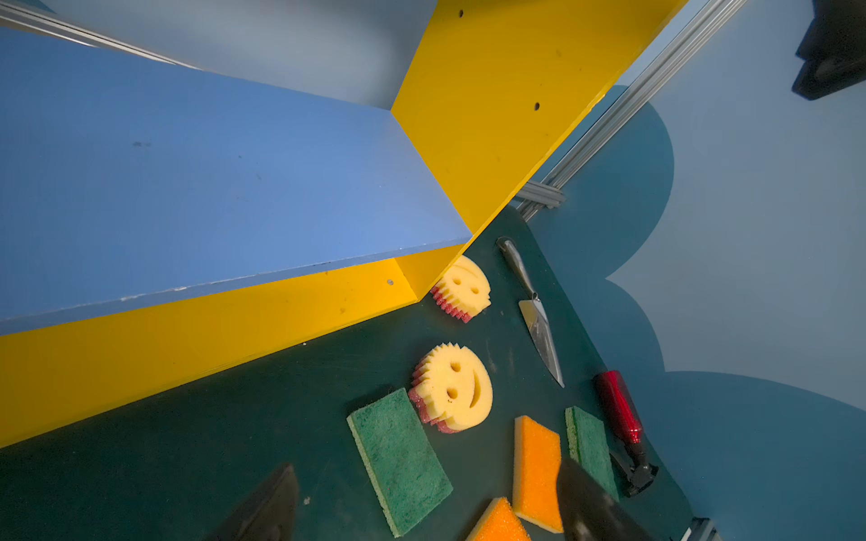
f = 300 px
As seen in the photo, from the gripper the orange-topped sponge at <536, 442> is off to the right.
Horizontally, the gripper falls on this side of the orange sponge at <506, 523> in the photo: left
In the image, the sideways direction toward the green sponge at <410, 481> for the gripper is left.
